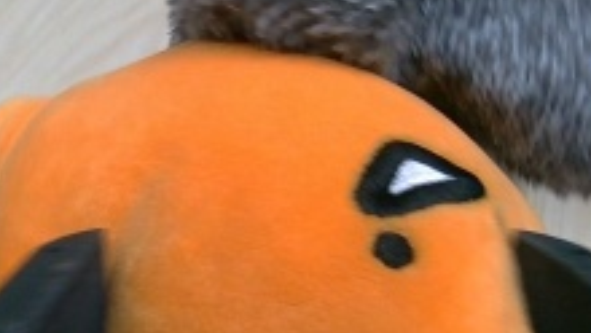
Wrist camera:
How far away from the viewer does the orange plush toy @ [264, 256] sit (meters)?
about 0.083 meters
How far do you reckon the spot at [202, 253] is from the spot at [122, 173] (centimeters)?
about 2.0 centimeters
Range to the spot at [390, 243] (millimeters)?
about 86 millimeters
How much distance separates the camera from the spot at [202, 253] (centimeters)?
about 8.3 centimeters
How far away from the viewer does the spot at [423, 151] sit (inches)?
about 3.8 inches
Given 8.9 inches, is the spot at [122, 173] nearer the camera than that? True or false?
true
